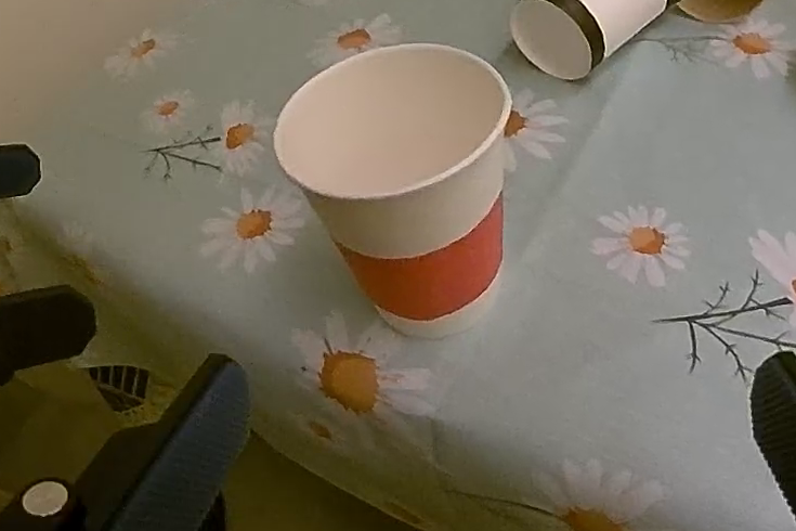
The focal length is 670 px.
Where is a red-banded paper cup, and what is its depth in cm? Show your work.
Position in the image: (392, 142)
Opposite edges: (380, 313), (397, 46)
Apparent span = √((397 − 380)² + (313 − 46)²) = 268 px
Real span ≈ 9.5 cm
Depth = focal length × real span ÷ apparent span = 670 × 9.5 ÷ 268 = 23.8 cm
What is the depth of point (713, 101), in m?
0.33
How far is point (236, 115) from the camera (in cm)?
36.6
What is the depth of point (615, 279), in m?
0.26
